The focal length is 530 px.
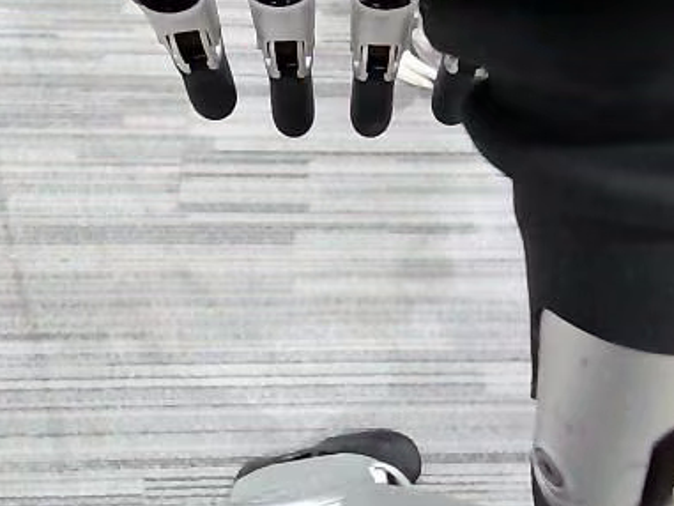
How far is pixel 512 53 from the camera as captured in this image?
0.058 meters

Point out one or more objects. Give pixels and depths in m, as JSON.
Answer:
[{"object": "grey floor", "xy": [34, 260], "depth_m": 0.671}]

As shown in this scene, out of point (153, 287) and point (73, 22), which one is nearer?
point (153, 287)

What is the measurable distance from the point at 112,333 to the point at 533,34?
0.644 metres

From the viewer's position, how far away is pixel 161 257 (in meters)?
0.668

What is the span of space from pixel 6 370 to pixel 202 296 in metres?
0.227

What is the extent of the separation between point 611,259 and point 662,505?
4.7 cm

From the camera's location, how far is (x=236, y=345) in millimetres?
613

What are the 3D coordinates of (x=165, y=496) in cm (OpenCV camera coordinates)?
(-17.4, 24.7, 54.3)

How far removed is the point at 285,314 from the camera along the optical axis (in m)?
0.629

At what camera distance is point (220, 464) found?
0.556 metres

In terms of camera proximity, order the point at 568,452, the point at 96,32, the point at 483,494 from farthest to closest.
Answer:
the point at 96,32 > the point at 483,494 > the point at 568,452

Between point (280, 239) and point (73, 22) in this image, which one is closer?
point (280, 239)

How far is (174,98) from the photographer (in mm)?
796

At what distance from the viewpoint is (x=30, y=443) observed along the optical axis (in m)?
0.570

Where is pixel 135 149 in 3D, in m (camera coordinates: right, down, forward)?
(-0.280, -0.144, 0.751)

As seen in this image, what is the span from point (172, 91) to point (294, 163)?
9.11 inches

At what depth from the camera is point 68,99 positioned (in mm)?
801
